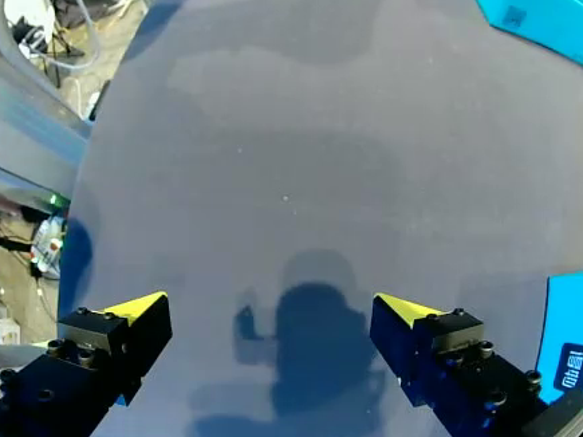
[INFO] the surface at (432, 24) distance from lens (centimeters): 31.7
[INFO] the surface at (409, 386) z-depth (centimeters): 8.3
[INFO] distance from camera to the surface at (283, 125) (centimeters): 30.4
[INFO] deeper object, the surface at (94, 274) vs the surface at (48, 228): surface at (48, 228)
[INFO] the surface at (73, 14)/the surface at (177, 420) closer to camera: surface at (177, 420)
